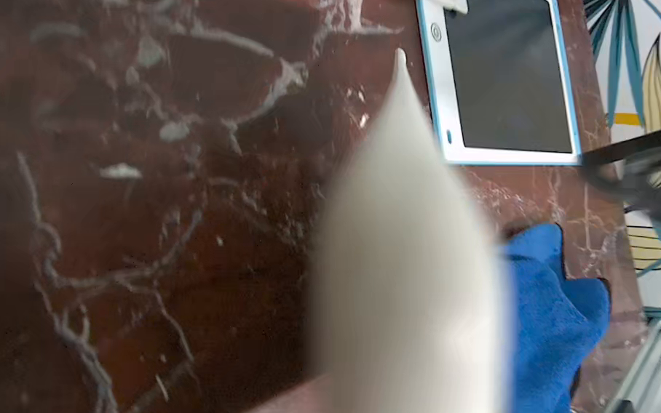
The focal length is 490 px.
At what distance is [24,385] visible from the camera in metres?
0.175

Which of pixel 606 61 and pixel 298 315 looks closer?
pixel 298 315

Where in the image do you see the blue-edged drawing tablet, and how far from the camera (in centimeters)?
[504,74], 43.0 centimeters

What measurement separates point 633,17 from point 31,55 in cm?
72.8

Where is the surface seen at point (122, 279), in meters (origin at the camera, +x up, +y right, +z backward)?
(-0.025, -0.076, -0.198)

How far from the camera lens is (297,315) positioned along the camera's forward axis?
0.814 ft

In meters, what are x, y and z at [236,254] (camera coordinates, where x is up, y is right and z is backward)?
(-0.020, -0.040, -0.231)

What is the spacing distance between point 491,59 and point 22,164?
0.357 m

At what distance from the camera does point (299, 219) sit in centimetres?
25.7

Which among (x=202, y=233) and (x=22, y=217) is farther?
(x=202, y=233)

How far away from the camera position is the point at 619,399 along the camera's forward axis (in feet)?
1.720

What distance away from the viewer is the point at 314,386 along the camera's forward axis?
0.249 metres

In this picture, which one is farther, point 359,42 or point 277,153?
point 359,42

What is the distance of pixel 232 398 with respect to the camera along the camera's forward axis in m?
0.220

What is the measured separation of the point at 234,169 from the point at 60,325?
8.9 centimetres

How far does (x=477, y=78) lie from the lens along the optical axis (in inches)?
15.52

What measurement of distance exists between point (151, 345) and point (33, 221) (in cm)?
5.9

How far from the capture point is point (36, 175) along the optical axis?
0.184 m
